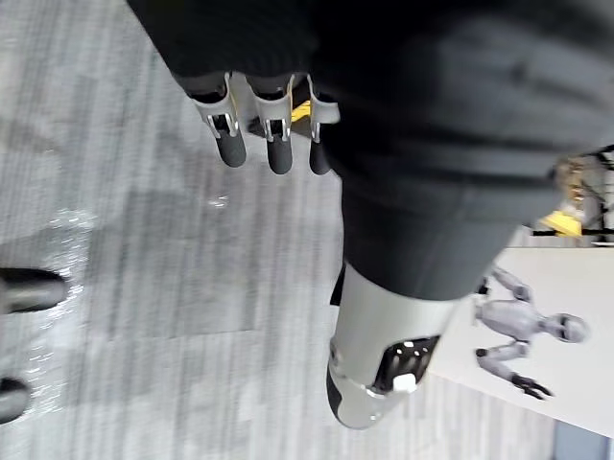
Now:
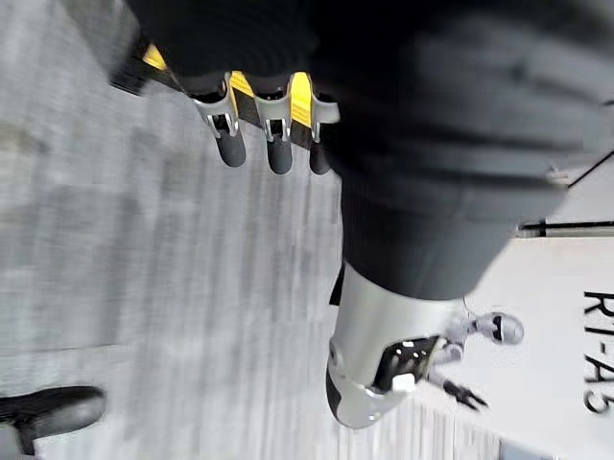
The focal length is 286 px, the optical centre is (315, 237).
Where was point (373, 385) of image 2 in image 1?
on the gripper
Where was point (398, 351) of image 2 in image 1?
on the gripper
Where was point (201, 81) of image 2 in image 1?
on the gripper
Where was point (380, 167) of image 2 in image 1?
on the gripper
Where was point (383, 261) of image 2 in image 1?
on the gripper
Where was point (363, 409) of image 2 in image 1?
on the gripper
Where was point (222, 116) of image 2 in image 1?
on the gripper
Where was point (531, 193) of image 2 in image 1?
on the gripper
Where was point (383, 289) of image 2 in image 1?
on the gripper
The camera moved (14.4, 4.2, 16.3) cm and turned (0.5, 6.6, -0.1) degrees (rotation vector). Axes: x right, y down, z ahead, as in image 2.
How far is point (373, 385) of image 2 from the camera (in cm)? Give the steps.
In image 1: it moves with the camera, so can't triangulate
Depth by eye ≈ 11.9 cm
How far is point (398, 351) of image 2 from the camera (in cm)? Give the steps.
In image 1: it moves with the camera, so can't triangulate
Depth by eye ≈ 10.2 cm
